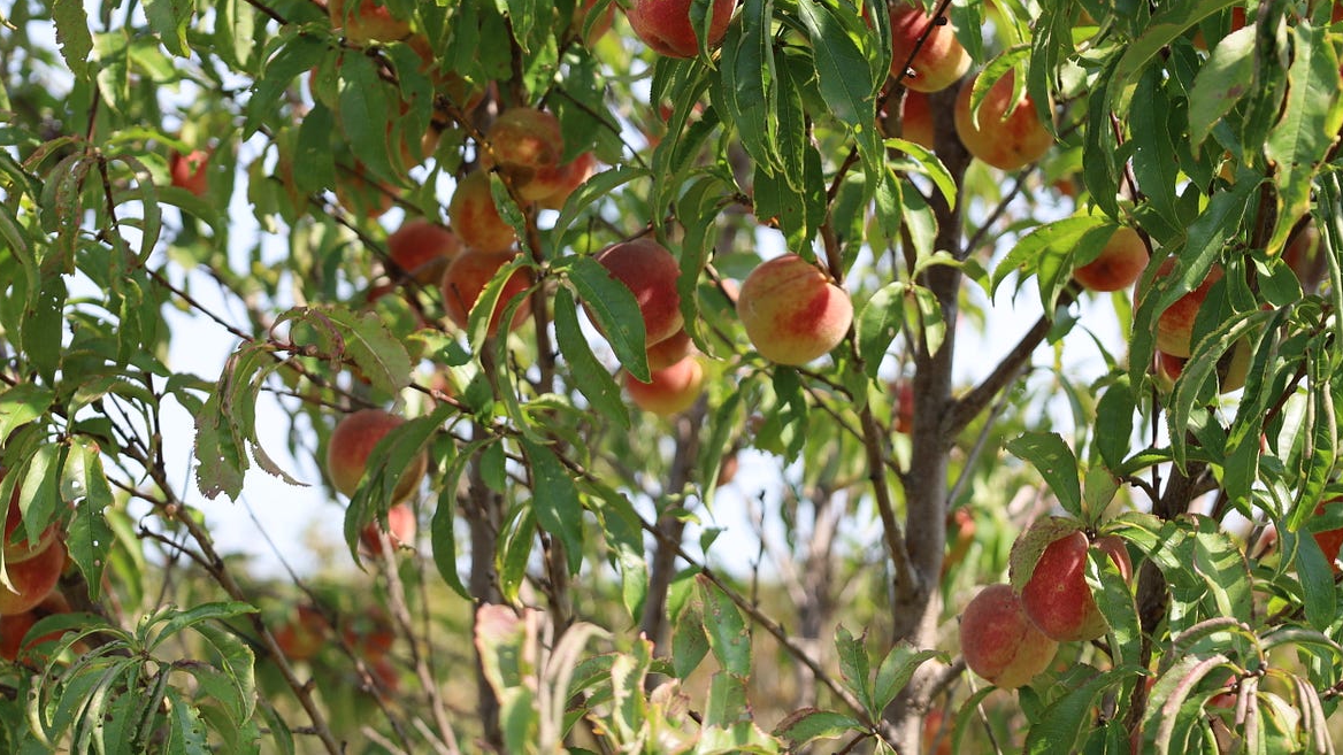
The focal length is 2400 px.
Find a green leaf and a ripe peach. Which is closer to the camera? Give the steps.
Green leaf: pixel (1303, 126), depth: about 120.5 cm
Ripe peach: pixel (1064, 582), depth: about 154.2 cm
Compare the depths: 120.5 < 154.2
Closer: green leaf
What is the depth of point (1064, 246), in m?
1.593
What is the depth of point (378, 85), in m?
1.747
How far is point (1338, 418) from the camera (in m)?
1.334
